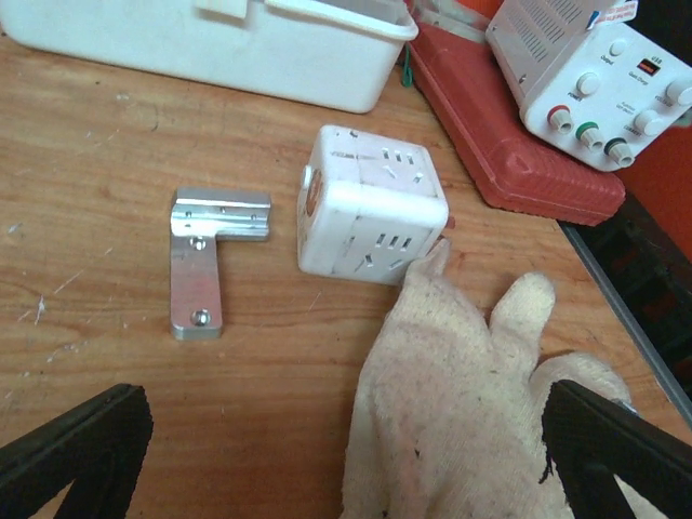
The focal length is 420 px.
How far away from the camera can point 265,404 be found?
16.1 cm

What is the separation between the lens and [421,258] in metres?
0.199

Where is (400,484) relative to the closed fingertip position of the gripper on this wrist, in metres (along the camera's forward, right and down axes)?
(0.041, 0.018, 0.042)

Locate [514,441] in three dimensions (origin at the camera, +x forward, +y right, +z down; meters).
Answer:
(0.167, 0.069, 0.074)

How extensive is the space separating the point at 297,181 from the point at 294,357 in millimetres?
119

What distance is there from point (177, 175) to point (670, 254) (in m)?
0.343

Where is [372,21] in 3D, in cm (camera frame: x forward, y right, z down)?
(27.3, 2.0, -15.4)

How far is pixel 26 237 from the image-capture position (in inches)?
6.94

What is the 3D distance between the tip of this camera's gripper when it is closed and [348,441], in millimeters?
76

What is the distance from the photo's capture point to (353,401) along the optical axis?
6.80 inches

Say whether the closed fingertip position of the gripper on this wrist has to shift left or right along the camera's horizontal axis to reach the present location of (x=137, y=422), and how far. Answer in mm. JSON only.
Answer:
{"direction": "left", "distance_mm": 46}

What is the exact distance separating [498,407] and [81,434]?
15.4cm

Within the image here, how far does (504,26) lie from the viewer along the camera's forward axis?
382mm

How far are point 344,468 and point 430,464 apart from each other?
32 mm

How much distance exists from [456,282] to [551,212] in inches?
4.89

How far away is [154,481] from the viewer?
134mm

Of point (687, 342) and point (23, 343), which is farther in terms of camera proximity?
point (687, 342)

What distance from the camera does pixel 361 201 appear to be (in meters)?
0.174

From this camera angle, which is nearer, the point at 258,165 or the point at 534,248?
the point at 258,165

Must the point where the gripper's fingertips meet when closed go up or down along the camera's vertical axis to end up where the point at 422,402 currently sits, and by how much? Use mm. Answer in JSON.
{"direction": "down", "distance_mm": 22}

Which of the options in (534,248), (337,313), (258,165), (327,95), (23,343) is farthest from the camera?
(327,95)

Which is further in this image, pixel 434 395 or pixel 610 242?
pixel 610 242

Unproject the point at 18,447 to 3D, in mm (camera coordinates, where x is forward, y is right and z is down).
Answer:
(65, -50, 30)

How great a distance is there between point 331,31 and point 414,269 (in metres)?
0.179

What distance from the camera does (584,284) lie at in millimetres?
276

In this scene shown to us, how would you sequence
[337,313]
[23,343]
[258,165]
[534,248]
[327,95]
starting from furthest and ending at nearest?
[327,95], [534,248], [258,165], [337,313], [23,343]

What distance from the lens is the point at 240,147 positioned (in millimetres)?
262
